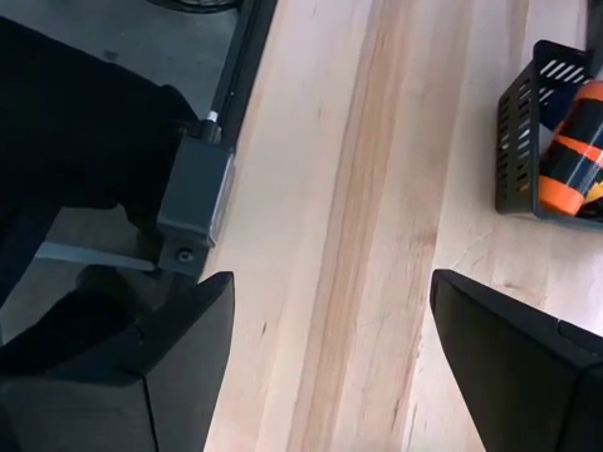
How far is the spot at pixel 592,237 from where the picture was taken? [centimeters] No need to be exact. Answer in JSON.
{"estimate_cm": 30}
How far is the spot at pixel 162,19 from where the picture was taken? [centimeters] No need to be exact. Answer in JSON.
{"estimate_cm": 105}
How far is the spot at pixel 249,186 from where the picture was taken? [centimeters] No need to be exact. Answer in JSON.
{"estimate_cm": 25}
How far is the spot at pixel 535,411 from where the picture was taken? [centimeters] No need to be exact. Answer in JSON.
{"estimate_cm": 7}
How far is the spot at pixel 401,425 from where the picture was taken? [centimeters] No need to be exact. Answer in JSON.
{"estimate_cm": 25}
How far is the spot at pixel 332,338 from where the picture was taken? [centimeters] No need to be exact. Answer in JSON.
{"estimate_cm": 24}
